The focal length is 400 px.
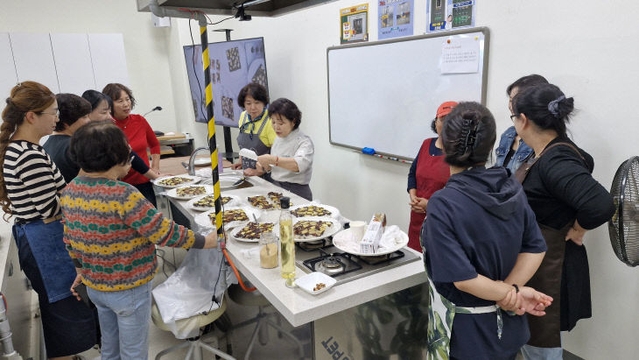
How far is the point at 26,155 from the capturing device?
1690 mm

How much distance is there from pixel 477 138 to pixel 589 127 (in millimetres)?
1130

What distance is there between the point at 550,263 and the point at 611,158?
747 mm

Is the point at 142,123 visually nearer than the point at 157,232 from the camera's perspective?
No

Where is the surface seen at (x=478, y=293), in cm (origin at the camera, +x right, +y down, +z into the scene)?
(45, 32, 115)

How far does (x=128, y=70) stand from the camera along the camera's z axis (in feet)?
18.7

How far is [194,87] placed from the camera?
207 inches

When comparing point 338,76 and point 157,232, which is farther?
point 338,76

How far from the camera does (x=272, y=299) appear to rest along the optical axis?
4.42 ft

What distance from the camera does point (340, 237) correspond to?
5.30ft

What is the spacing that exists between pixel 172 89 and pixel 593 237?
5.69 m

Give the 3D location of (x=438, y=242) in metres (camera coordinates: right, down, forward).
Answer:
(0.33, 0.17, 1.12)

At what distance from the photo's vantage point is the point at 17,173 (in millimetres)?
1690

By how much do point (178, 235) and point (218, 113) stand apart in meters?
3.49

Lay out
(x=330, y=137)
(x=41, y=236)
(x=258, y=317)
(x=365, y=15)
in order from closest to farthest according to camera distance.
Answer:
(x=41, y=236)
(x=258, y=317)
(x=365, y=15)
(x=330, y=137)

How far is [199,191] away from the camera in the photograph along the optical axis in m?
2.49

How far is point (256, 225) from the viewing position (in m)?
1.85

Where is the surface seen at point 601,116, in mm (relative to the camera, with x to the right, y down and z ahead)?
(1283, -286, 1828)

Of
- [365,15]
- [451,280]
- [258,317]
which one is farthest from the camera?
[365,15]

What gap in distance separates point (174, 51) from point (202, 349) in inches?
182

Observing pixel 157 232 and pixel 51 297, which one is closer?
pixel 157 232

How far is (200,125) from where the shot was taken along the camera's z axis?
576cm

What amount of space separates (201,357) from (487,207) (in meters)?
1.70
